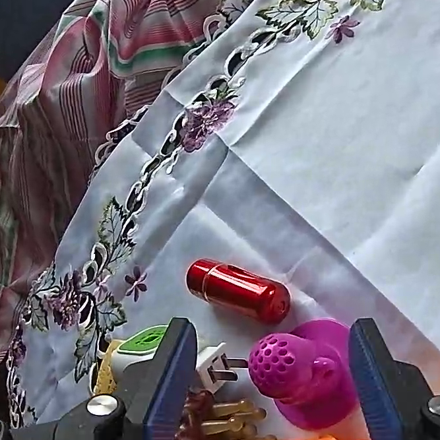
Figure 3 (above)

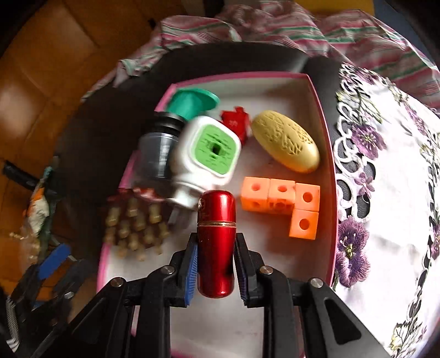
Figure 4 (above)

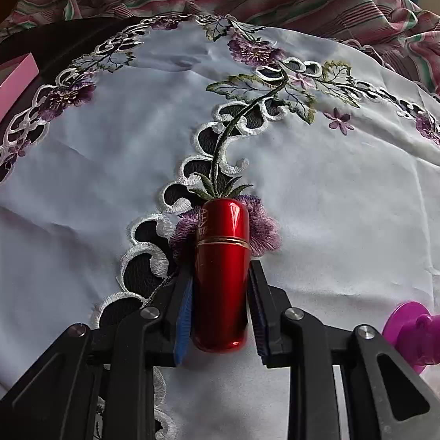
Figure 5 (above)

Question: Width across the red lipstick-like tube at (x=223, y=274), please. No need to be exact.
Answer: The width across the red lipstick-like tube at (x=223, y=274) works out to 24 mm.

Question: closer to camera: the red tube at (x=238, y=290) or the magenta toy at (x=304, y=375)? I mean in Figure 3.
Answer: In the comparison between the red tube at (x=238, y=290) and the magenta toy at (x=304, y=375), the closer to the camera is the magenta toy.

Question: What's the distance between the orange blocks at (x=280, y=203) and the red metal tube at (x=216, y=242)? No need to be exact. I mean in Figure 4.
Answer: The distance of the orange blocks at (x=280, y=203) from the red metal tube at (x=216, y=242) is about 54 mm.

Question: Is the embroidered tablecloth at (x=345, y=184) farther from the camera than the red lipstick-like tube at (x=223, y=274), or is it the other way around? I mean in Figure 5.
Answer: Between the embroidered tablecloth at (x=345, y=184) and the red lipstick-like tube at (x=223, y=274), the more distant from the lens is the embroidered tablecloth.

